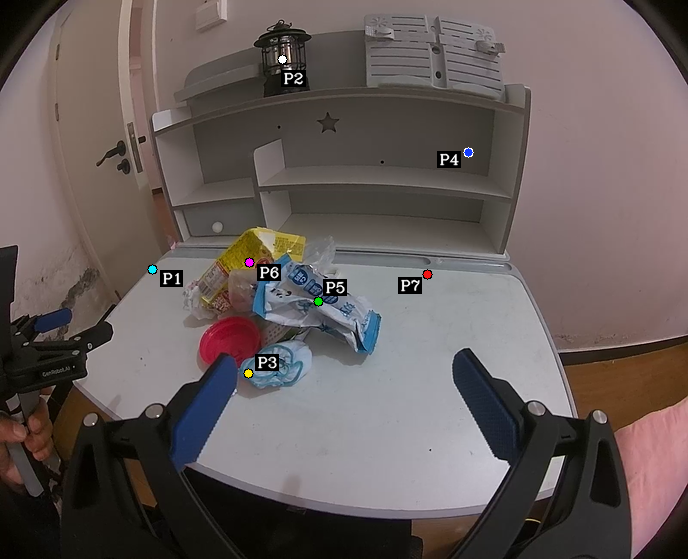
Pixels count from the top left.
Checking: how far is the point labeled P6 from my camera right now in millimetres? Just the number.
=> 309
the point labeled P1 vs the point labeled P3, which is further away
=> point labeled P1
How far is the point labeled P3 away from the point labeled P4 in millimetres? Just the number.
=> 577
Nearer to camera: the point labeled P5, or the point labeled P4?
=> point labeled P5
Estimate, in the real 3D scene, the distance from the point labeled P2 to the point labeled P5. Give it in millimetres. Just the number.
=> 444
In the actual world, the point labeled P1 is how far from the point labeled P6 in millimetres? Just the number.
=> 364
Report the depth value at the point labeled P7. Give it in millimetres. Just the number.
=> 427
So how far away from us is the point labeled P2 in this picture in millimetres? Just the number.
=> 348
